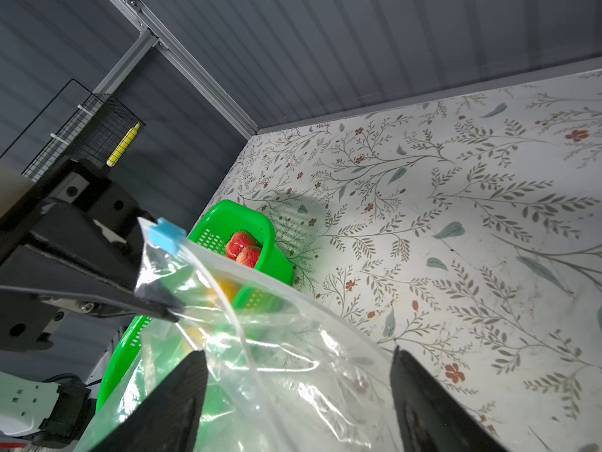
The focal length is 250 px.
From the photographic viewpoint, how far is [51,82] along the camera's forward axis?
1.982ft

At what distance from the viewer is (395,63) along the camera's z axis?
1.415 ft

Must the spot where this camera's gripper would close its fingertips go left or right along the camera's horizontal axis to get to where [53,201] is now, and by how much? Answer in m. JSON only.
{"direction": "left", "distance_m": 0.135}

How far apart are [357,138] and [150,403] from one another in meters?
0.481

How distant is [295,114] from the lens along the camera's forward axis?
72.4 cm

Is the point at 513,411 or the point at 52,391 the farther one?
the point at 52,391

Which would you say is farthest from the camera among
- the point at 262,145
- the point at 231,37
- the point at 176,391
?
the point at 262,145

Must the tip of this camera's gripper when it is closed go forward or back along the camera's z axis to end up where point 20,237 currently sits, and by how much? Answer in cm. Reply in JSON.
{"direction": "forward", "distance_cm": 2.9}

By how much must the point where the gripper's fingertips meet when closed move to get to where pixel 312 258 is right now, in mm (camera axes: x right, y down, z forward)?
(19, 0, 307)

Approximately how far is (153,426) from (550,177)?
1.140 ft

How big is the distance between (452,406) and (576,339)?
0.204m

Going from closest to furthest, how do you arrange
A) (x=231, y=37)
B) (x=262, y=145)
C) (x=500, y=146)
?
(x=500, y=146) < (x=231, y=37) < (x=262, y=145)

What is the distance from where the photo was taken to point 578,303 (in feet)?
0.646

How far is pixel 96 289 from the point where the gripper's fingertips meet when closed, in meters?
0.102

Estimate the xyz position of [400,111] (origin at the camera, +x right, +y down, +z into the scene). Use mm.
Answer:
(172, -187, 438)

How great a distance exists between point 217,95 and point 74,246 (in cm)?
81.8

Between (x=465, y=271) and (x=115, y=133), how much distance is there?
820mm

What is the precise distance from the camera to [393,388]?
9.5 cm

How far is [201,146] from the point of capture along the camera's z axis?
0.832 meters

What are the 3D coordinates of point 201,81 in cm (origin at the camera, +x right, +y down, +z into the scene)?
(-31.3, -42.7, 78.7)

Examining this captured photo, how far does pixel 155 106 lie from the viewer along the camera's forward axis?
741 mm

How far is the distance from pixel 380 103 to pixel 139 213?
464mm

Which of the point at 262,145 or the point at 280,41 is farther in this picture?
the point at 262,145

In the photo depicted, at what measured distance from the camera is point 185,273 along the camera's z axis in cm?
11.7

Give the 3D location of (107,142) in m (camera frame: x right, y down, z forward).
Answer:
(-0.509, -0.205, 0.659)

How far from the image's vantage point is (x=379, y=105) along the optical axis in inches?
19.29

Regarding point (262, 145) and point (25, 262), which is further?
point (262, 145)
